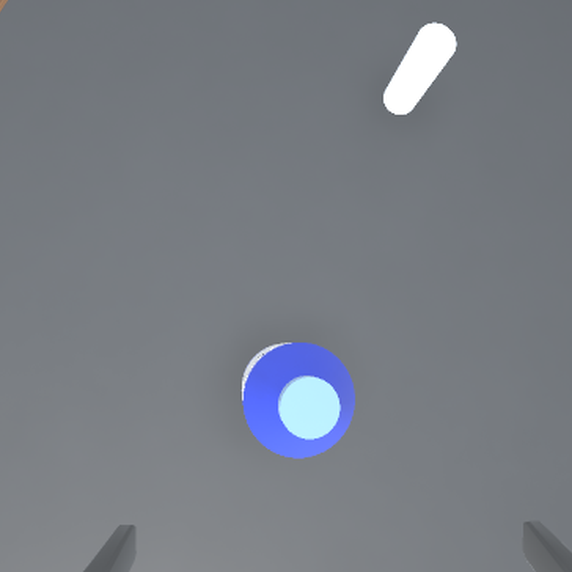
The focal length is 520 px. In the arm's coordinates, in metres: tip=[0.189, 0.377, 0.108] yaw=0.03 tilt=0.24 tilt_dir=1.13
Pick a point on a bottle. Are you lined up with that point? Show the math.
Bottle: pixel (299, 399)
Spot straight below the gripper: (283, 442)
Gap right in the image ≈ 0.006 m
Gap up in the image ≈ 0.025 m
Image right, in the arm's axes = (cos(yaw), sin(yaw)) = (cos(0.03), sin(0.03)) = (1.000, 0.030)
Image up, in the arm's axes = (-sin(yaw), cos(yaw)) = (-0.030, 1.000)
Move = gap right × image right + gap up × image up = 0.006 × (1.000, 0.030) + 0.025 × (-0.030, 1.000) = (0.005, 0.025) m
Goal = tip + move = (0.189, 0.377) + (0.005, 0.025) = (0.194, 0.402) m
Length of the move = √(0.005² + 0.025²) = 0.025 m
Lined up (within 0.02 m)? 0.025 ≥ 0.02, so no
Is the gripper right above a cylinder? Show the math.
Cylinder: pixel (420, 68)
Spot straight below the gripper: (283, 442)
Gap right in the image ≈ 0.101 m
Gap up in the image ≈ 0.247 m
Image right, in the arm's axes = (cos(yaw), sin(yaw)) = (cos(0.03), sin(0.03)) = (1.000, 0.030)
Image up, in the arm's axes = (-sin(yaw), cos(yaw)) = (-0.030, 1.000)
Move = gap right × image right + gap up × image up = 0.101 × (1.000, 0.030) + 0.247 × (-0.030, 1.000) = (0.094, 0.250) m
Goal = tip + move = (0.189, 0.377) + (0.094, 0.250) = (0.283, 0.627) m
Length of the move = √(0.094² + 0.250²) = 0.267 m
Lined up (within 0.02 m)? 0.267 ≥ 0.02, so no
